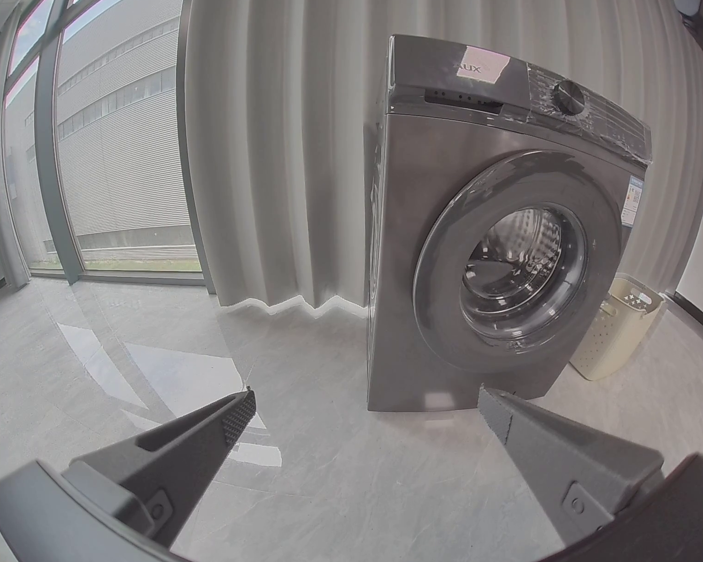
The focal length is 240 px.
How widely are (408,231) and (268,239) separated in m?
0.70

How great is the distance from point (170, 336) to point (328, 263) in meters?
0.76

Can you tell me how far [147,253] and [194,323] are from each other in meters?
0.74

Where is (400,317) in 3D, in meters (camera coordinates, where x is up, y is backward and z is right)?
(-0.069, -0.446, 0.092)

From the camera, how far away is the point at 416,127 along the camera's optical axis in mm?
287

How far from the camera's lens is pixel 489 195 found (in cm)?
32.7

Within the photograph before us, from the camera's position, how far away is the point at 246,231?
2.986 ft

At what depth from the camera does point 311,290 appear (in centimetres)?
101.3

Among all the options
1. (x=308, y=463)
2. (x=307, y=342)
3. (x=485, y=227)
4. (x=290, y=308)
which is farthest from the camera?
(x=290, y=308)

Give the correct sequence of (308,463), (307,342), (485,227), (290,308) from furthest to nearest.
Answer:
(290,308) > (307,342) > (308,463) > (485,227)

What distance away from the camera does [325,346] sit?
87.4cm

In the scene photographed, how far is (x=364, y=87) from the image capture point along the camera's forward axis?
2.027 feet

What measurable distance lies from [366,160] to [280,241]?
463 millimetres

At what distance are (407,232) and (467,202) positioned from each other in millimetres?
105

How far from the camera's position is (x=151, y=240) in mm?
1178

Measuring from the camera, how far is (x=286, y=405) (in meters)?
0.65

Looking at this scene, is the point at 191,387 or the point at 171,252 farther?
the point at 171,252

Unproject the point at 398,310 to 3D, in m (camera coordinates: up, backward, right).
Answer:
(-0.055, -0.438, 0.088)

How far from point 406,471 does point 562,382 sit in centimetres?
66.3

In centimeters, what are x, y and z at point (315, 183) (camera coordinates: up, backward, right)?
(34.3, -80.0, -13.0)

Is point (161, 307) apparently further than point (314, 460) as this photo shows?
Yes

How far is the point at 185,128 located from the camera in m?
0.74
